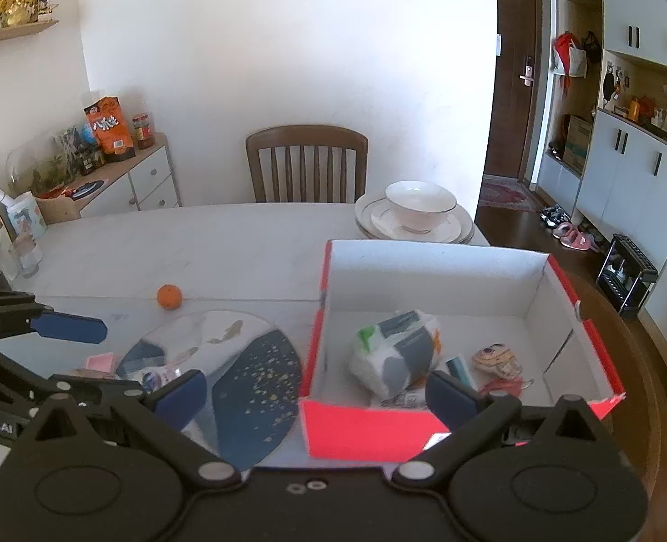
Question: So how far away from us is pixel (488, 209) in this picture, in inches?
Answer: Close to 88.3 inches.

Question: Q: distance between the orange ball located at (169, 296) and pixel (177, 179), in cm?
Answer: Roughly 101.7 centimetres in a straight line.

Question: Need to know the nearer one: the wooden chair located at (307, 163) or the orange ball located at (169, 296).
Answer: The orange ball is in front.

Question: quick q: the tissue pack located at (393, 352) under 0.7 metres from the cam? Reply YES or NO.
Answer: YES

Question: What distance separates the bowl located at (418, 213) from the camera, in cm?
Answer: 45.7 centimetres.

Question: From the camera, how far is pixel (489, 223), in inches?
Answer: Its depth is about 82.4 inches.

